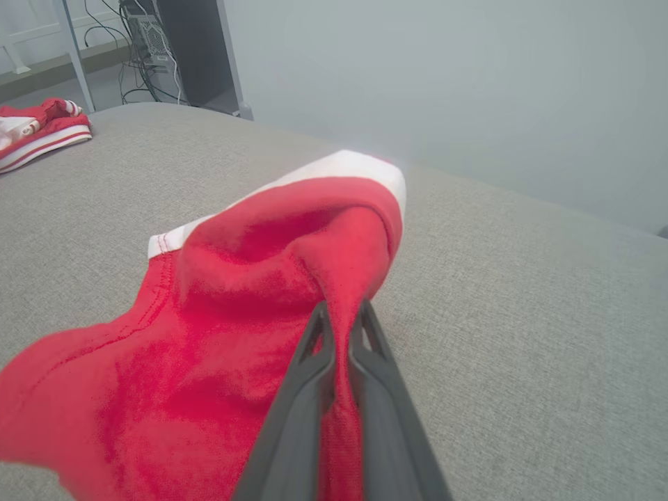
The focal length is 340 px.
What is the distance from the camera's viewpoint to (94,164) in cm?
40.8

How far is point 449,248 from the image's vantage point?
278 mm

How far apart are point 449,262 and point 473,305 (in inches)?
1.75

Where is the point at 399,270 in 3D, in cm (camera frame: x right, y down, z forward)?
(4.9, 1.5, 25.9)

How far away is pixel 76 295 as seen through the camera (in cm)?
25.5

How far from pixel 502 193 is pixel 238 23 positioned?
2.479ft

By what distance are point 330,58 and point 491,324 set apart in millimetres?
678

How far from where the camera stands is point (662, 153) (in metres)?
0.498

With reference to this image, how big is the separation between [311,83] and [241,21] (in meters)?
0.217

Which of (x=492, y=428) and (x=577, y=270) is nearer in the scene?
(x=492, y=428)

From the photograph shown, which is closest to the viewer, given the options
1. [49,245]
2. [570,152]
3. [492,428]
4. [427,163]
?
[492,428]

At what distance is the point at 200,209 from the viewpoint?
32.5 centimetres

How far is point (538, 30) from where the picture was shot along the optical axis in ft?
1.670

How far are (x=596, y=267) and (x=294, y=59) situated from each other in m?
0.729

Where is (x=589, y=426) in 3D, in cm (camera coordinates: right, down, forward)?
(13.6, 9.4, 17.1)

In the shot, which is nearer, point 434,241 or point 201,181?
point 434,241

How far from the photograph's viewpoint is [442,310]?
22.9 cm

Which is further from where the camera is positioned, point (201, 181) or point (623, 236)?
point (201, 181)

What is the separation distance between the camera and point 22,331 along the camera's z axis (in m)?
0.237

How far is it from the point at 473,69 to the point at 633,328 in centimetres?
51.1

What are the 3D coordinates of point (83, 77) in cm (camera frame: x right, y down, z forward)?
(-106.0, -73.0, 148.0)

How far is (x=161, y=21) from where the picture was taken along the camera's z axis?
4.570ft

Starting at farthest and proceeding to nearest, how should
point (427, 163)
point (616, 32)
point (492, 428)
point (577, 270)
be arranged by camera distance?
point (427, 163), point (616, 32), point (577, 270), point (492, 428)
